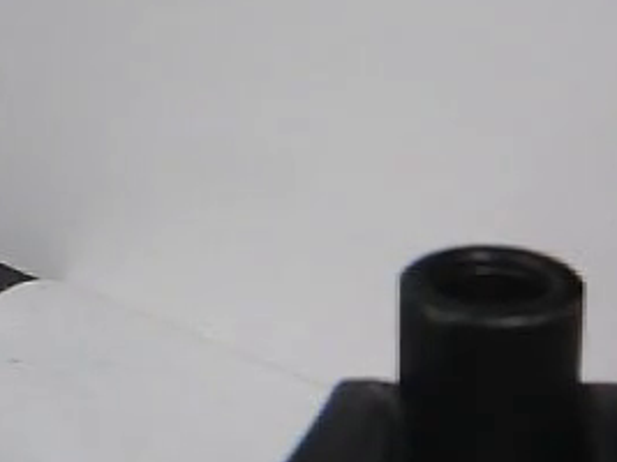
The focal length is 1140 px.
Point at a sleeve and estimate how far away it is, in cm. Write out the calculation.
Position in the image: (493, 435)
Opposite edges: (403, 441), (583, 441)
Size in the image = 583 - 403 = 180 px
True size ≈ 1.7 cm
Depth = focal length * true size / size in the image = 1140 * 1.7 / 180 = 10.8 cm
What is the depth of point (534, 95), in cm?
68.4
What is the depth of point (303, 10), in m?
0.71
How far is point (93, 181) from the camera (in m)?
0.79
